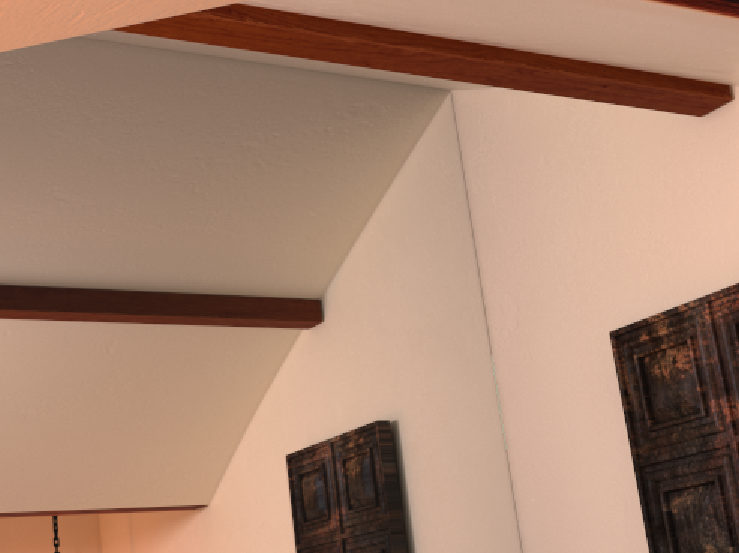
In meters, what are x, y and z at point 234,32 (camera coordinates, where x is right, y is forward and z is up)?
(-0.24, 2.42, 0.44)

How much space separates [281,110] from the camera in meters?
3.64

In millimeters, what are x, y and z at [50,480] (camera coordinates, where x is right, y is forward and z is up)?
(-719, 2968, -459)

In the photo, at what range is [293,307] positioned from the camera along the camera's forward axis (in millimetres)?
3434

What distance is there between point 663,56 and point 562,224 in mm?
1026

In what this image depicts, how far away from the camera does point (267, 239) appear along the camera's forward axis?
11.4 ft

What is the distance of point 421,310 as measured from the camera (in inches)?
143

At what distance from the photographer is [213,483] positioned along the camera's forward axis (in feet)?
10.4

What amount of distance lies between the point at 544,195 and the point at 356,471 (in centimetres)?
89

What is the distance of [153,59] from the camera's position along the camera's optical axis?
350 centimetres

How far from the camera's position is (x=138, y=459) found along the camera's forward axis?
3.09 m

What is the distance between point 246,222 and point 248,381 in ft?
1.42

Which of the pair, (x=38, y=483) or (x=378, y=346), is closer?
(x=38, y=483)

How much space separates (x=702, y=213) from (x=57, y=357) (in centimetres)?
152

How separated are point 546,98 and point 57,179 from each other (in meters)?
1.30

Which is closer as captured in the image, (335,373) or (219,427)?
(219,427)

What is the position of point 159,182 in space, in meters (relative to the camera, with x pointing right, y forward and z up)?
(-0.53, 3.37, 0.24)

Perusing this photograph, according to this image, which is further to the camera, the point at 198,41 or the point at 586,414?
the point at 586,414

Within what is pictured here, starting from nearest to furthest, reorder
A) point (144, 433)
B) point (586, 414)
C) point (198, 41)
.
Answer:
1. point (198, 41)
2. point (144, 433)
3. point (586, 414)

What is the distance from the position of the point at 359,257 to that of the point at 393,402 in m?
0.41

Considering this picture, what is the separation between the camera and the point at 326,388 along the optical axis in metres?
3.40

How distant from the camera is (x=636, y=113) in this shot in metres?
3.26

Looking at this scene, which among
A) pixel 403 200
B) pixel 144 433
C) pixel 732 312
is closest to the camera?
pixel 732 312
